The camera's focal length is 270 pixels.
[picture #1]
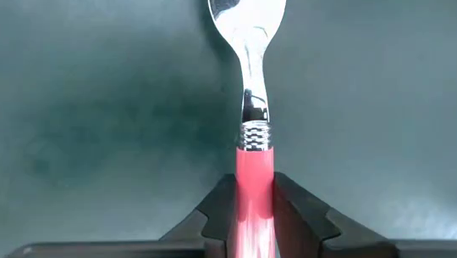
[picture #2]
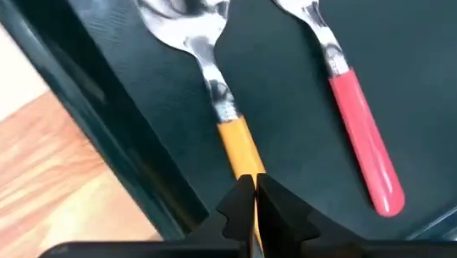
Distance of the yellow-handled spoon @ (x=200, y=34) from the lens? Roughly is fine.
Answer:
13 centimetres.
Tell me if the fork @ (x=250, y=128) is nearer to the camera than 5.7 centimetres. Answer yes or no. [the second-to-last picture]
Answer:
No.
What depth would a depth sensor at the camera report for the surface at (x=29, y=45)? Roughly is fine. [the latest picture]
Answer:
10 centimetres.
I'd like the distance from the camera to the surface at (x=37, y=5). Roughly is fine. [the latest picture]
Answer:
11 centimetres.
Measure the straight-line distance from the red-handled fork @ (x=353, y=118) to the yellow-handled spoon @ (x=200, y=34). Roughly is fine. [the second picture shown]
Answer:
9 centimetres.
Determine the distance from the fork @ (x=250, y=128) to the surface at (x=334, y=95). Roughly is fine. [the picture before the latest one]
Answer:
6 centimetres.
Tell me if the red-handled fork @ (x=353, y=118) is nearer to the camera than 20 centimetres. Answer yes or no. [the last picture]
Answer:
Yes.
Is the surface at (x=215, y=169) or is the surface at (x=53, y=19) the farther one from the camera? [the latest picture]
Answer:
The surface at (x=215, y=169).
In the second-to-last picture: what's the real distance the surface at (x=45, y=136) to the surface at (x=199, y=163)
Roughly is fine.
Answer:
6 centimetres.
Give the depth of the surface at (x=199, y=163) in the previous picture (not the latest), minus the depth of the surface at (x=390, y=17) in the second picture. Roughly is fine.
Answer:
-3 centimetres.
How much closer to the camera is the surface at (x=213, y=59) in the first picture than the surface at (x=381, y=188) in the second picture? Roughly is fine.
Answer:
5 centimetres.
